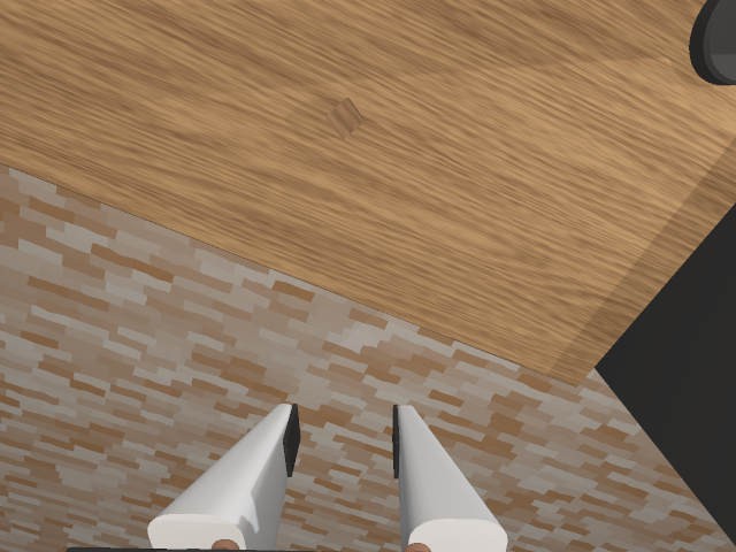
> What distance is the block at (345,119) from the camera at?
35.8 centimetres.
> pixel (511,283) or pixel (14,396) nearer to camera
Pixel (511,283).
> What's the depth of pixel (50,209) in this frame?
137.3 centimetres.
> Not the pixel distance, the real one: how far is pixel (511,283) from the block at (345,119)?
26.2 centimetres.
> Would pixel (84,513) be farther from the viewpoint than pixel (185,129)?
Yes.
> How far from pixel (50,209) is pixel (408,192)?
152.4 centimetres.
